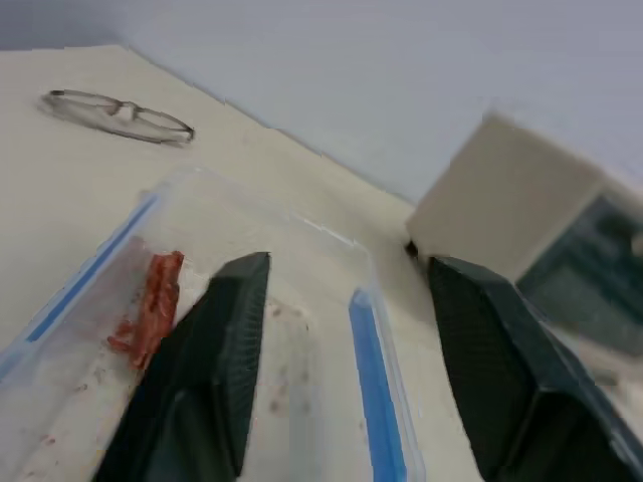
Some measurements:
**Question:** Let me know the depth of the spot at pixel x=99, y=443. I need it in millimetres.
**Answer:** 175 millimetres

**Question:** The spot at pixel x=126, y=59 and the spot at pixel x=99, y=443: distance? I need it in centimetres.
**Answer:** 57.9 centimetres

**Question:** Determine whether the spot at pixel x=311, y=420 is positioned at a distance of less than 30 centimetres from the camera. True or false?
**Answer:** true

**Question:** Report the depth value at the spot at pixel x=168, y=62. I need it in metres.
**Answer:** 0.650 metres

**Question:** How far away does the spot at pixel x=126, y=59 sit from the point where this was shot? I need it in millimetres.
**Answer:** 585 millimetres

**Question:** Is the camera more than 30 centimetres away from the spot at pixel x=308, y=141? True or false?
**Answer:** true

